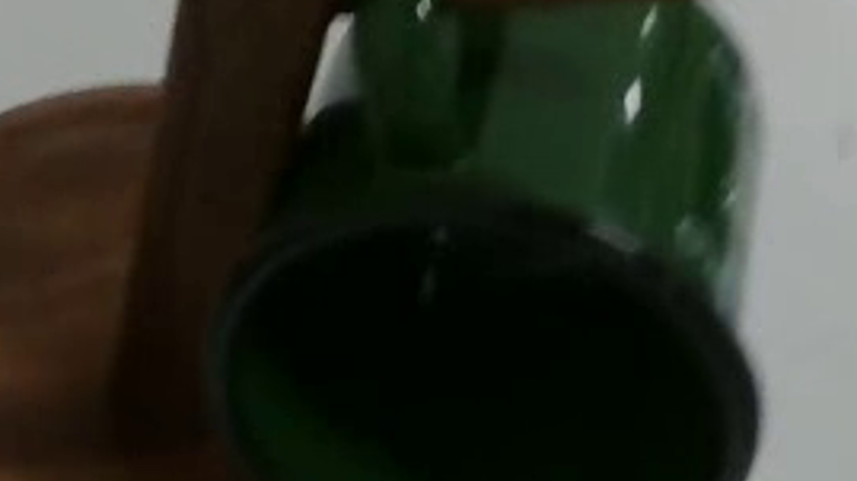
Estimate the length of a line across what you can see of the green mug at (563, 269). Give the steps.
Physical size: about 7.5 cm
Opposite edges: (293, 164), (738, 338)
Size in pixels = sqrt((738 - 293)^2 + (338 - 164)^2) = 478 px
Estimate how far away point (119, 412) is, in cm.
39.5
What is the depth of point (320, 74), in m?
0.323
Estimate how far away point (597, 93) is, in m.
0.302
